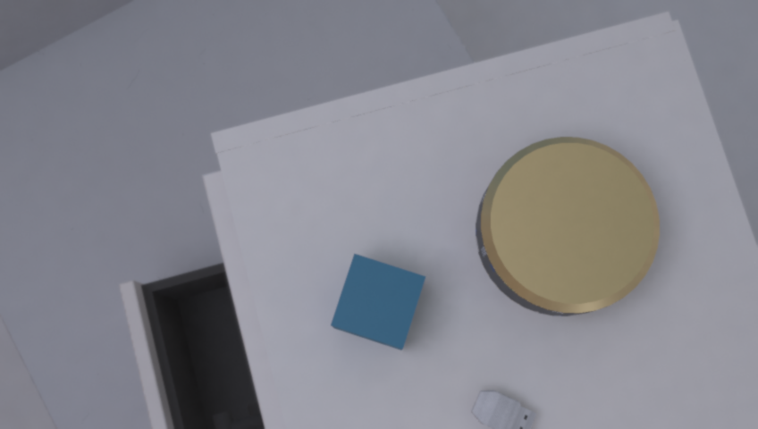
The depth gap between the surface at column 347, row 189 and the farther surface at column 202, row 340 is 38.8 centimetres.
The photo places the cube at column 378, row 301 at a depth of 41.7 centimetres.
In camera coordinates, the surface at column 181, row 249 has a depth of 87.8 centimetres.
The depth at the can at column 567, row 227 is 42.3 centimetres.
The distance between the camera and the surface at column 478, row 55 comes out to 154.7 centimetres.
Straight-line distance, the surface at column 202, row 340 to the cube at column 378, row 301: 47.0 centimetres.
